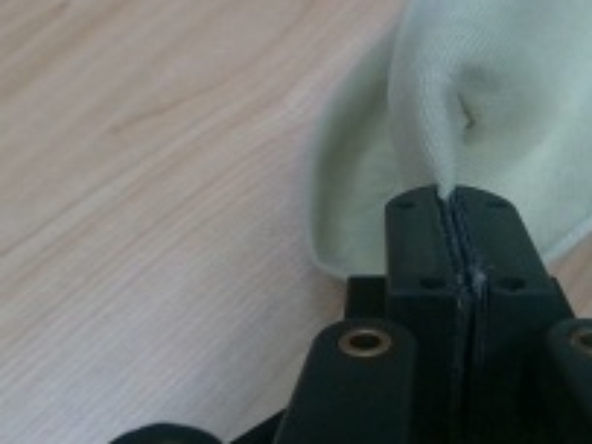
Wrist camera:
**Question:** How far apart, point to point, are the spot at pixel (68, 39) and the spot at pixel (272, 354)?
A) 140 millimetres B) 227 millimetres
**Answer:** A)

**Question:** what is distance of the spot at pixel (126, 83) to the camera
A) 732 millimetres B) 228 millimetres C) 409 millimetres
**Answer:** B)

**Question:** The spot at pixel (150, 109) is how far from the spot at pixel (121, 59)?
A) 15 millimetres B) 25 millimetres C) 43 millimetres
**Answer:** B)

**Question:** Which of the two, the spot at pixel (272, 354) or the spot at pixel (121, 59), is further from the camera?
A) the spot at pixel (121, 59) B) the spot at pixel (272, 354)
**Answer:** A)

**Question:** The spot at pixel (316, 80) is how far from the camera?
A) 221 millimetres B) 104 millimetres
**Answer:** A)

